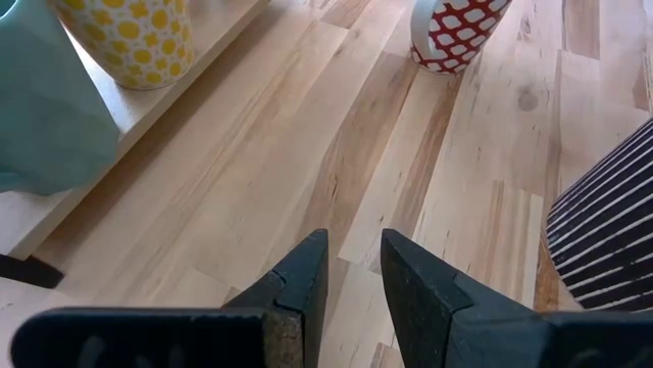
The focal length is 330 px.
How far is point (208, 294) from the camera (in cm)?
21.5
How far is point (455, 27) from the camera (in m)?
0.285
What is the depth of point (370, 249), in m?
0.235
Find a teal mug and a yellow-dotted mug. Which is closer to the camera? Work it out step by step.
Teal mug: at (59, 132), depth: about 17.2 cm
Yellow-dotted mug: at (133, 32), depth: about 20.0 cm
Depths: 17.2 < 20.0
Closer: teal mug
